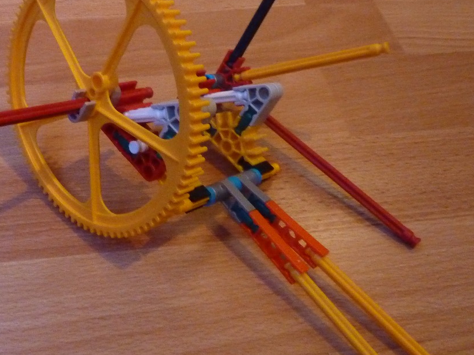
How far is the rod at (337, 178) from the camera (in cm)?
32.9
